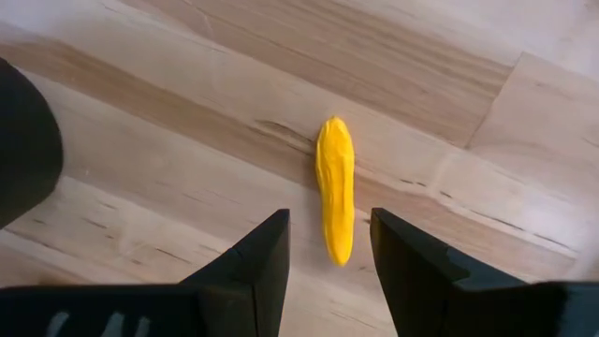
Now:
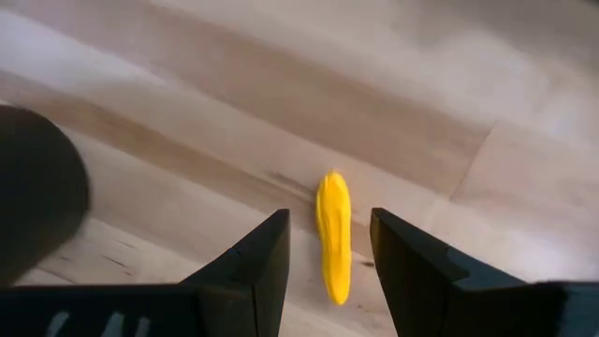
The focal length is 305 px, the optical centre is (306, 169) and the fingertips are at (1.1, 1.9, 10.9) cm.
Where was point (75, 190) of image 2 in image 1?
[47, 146]
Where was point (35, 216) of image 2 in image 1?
out of view
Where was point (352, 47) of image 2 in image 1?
out of view
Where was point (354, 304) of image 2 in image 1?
[356, 266]
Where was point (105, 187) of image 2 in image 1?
[79, 140]
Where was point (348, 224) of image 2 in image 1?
[351, 176]
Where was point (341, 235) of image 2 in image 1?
[343, 188]
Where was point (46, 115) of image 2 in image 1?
[8, 59]
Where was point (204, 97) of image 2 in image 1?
[186, 33]
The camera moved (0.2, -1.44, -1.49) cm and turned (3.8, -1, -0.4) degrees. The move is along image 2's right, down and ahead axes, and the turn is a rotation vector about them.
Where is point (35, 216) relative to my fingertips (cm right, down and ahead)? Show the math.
Same point in image 1: out of view, so can't triangulate
Depth ≈ 12.7 cm
Right of the camera ≈ -11.5 cm
Down from the camera ≈ 2.0 cm
From the fingertips = (right, down, depth) − fingertips = (-11.5, 2.0, 12.7) − (1.1, 1.9, 10.9) = (-12.6, 0.1, 1.8) cm
Between the fingers? no
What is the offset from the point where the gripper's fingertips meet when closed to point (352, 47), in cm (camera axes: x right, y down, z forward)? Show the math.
Same point in image 1: out of view, so can't triangulate
Depth ≈ 13.7 cm
Right of the camera = (x − centre x) × depth ÷ focal length = (352 − 306) × 13.7 ÷ 305 = 2.1 cm
Down from the camera = (y − centre y) × depth ÷ focal length = (47 − 169) × 13.7 ÷ 305 = -5.5 cm
From the fingertips = (right, down, depth) − fingertips = (2.1, -5.5, 13.7) − (1.1, 1.9, 10.9) = (1.0, -7.4, 2.8) cm
Between the fingers? no
